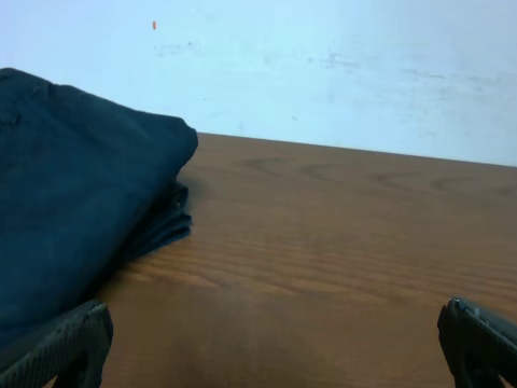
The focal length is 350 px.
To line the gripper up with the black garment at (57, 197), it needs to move 0.170 m left.
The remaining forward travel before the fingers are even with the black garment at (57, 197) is 0.169 m.
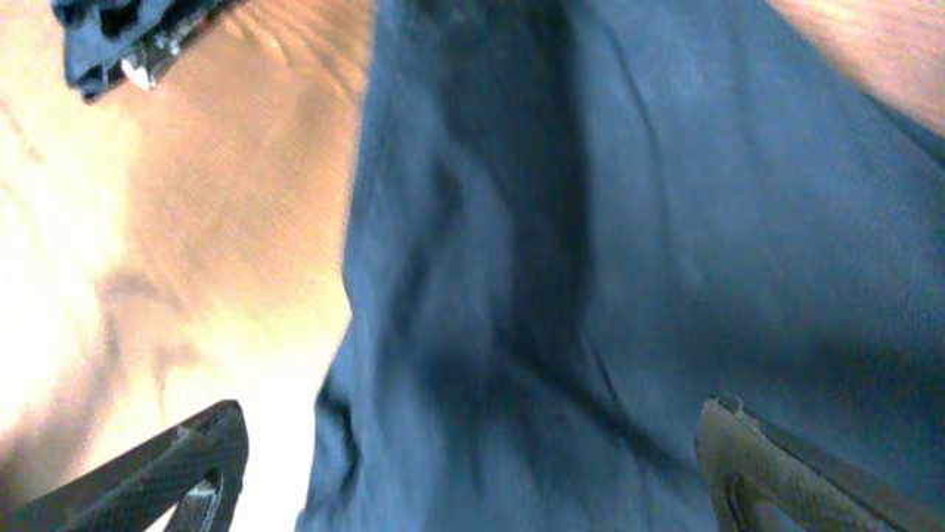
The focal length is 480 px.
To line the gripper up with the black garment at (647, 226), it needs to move 0.085 m right.
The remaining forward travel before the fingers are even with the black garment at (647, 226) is 0.144 m.
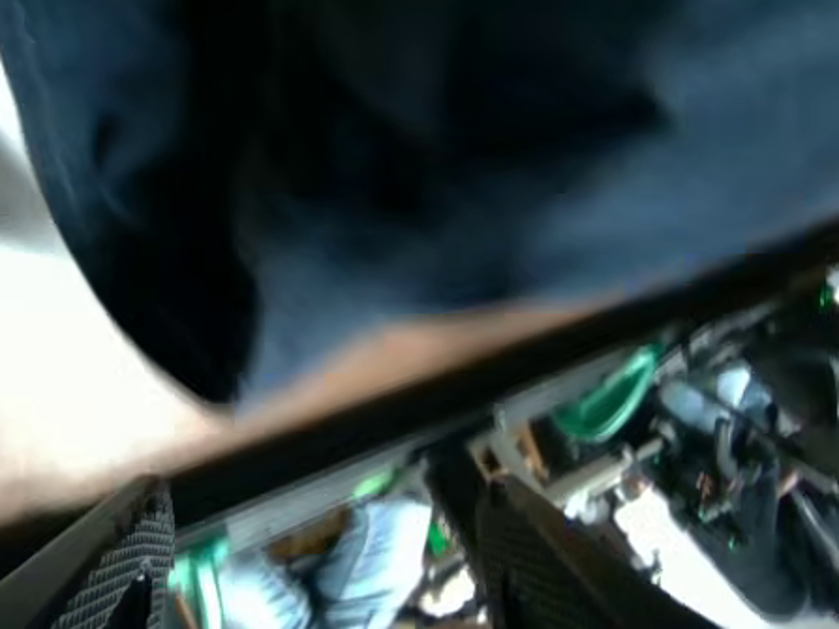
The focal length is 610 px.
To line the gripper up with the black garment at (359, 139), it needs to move 0.006 m right.
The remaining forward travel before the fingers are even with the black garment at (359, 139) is 0.037 m.
